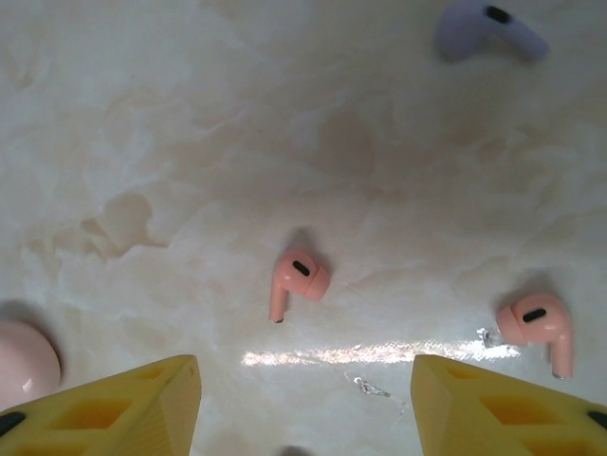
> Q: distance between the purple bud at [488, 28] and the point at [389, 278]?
Roughly 86 mm.
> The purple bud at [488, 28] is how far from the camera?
Roughly 107 mm.
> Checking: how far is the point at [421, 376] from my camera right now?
Roughly 86 mm.
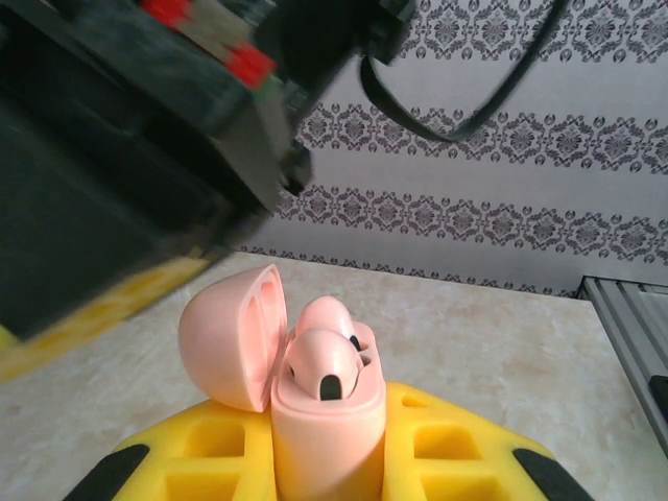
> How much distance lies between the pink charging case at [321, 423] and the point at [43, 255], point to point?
Roughly 58 mm.
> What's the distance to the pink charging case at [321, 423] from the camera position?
Roughly 62 mm.
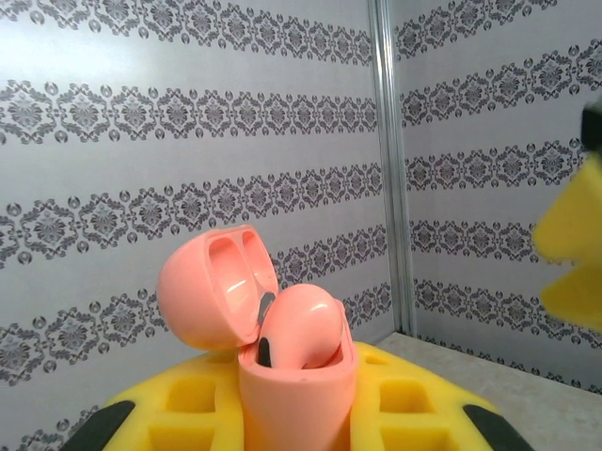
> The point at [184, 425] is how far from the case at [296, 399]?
Roughly 19 mm.
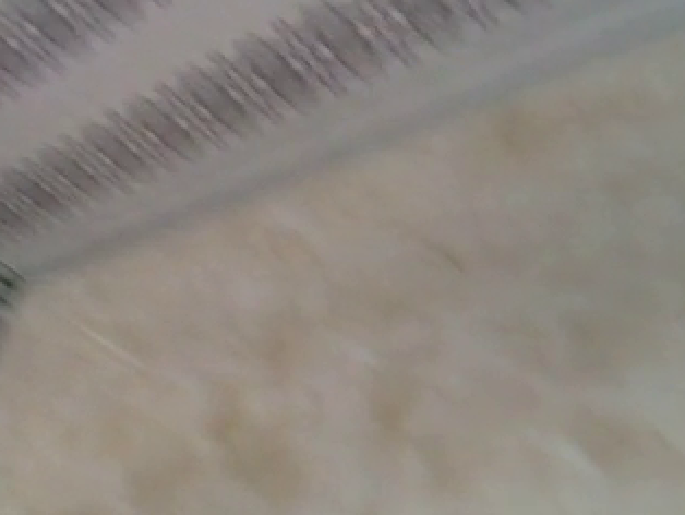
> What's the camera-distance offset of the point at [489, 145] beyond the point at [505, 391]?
Roughly 109 mm.
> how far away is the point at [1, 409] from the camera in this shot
Roughly 760 mm.
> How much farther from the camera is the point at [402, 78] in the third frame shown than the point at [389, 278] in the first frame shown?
621 mm.
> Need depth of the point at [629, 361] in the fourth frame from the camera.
Roughly 428 mm.
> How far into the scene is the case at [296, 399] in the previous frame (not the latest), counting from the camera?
Roughly 57 mm.
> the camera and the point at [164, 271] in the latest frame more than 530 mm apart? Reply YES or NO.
YES.
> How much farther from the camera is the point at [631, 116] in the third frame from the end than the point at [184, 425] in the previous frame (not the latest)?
456 mm.
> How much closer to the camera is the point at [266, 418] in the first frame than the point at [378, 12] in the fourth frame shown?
421 mm.
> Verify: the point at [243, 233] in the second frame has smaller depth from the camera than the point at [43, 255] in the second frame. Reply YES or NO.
NO.
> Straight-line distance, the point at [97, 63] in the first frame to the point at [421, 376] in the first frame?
Roughly 168 mm.
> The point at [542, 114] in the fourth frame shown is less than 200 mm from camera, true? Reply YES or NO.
NO.
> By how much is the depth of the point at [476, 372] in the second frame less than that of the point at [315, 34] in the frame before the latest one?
220 mm.
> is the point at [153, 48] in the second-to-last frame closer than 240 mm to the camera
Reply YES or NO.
NO.
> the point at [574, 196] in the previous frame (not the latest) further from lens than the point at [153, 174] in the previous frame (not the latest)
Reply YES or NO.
NO.
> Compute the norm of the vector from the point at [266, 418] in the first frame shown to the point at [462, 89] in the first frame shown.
Roughly 154 mm.
